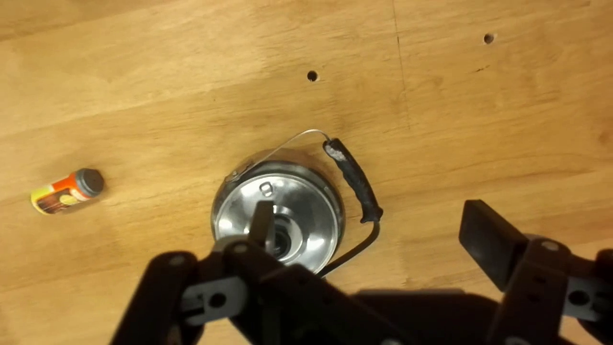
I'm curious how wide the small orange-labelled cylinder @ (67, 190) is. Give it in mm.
Probably around 25mm.
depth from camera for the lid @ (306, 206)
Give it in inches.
Close to 10.6in.
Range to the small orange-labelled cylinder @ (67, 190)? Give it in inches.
Close to 12.4in.
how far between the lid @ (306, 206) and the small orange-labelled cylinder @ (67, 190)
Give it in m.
They're about 0.219m apart.
